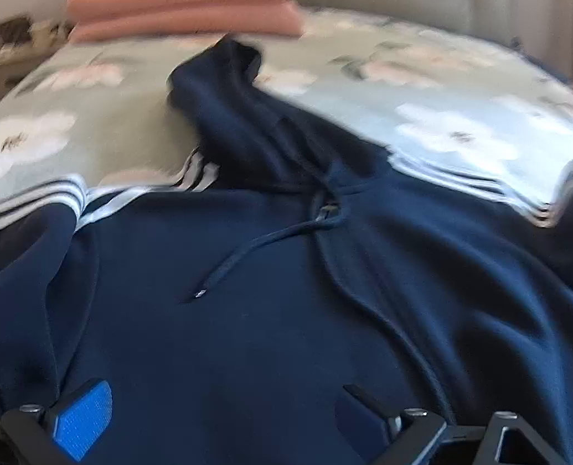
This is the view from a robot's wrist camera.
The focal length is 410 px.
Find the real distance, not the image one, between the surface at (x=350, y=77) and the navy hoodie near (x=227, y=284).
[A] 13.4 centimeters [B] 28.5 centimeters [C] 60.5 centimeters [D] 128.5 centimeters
[C] 60.5 centimeters
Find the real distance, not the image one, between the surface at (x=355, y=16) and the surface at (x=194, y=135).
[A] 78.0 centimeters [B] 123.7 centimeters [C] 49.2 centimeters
[B] 123.7 centimeters
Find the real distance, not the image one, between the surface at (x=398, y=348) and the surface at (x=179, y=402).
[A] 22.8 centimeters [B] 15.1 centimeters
[B] 15.1 centimeters
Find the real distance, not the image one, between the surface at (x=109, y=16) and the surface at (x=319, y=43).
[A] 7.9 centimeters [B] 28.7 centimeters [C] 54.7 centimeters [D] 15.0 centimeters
[C] 54.7 centimeters
